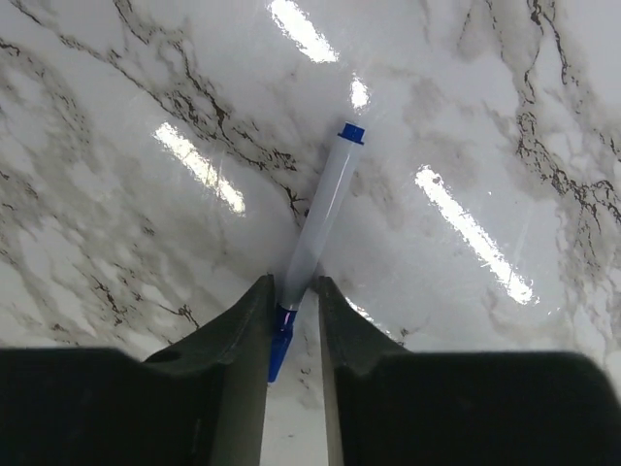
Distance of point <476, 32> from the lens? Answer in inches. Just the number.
4.8
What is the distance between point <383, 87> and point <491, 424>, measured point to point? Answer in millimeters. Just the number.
118
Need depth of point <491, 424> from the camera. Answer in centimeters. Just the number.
3.1
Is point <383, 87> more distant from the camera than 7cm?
yes
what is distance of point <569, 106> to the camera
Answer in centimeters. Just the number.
13.1
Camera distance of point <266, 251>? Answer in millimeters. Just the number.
148
